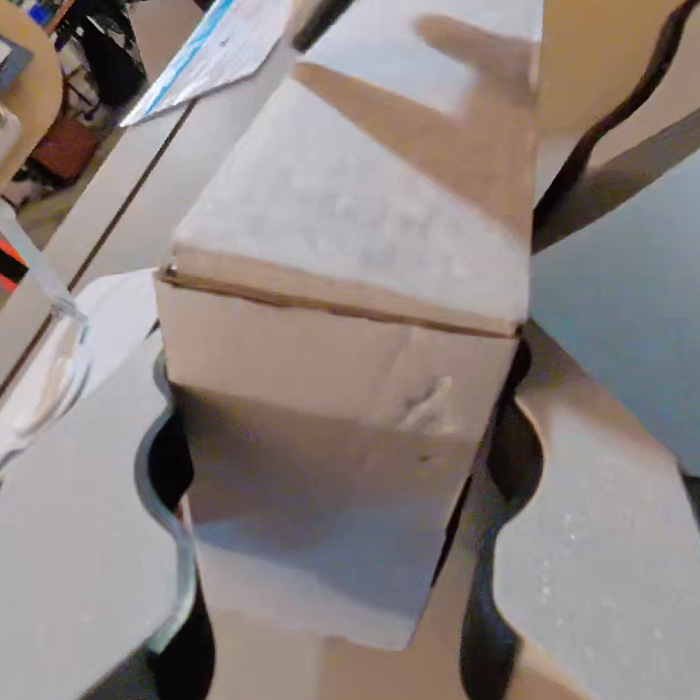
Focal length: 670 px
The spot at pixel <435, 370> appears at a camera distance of 100 mm.
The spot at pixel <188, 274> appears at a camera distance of 97 mm.
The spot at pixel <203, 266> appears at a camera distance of 96 mm.
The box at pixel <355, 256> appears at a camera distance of 97 mm.
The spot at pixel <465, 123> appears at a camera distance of 128 mm.
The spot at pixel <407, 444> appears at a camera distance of 110 mm.
